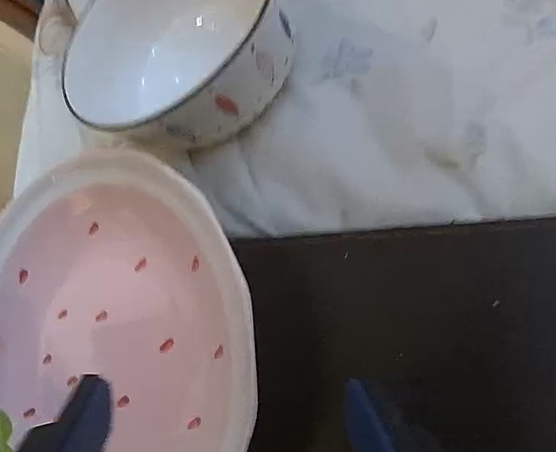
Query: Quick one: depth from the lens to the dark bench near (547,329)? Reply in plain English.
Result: The depth is 13.4 cm.
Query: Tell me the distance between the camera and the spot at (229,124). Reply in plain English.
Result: The camera is 19.0 cm from the spot at (229,124).
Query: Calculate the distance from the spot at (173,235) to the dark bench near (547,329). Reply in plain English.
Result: Best guess: 14.6 cm.
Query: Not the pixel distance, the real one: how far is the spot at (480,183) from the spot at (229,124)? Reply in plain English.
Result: It comes to 10.3 cm.
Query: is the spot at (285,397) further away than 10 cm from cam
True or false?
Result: true
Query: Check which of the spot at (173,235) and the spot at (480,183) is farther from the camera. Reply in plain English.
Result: The spot at (173,235) is further away.
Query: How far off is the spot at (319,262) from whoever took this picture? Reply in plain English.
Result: About 17.6 cm.
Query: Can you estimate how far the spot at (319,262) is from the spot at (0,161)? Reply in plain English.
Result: Straight line: 134.1 cm.
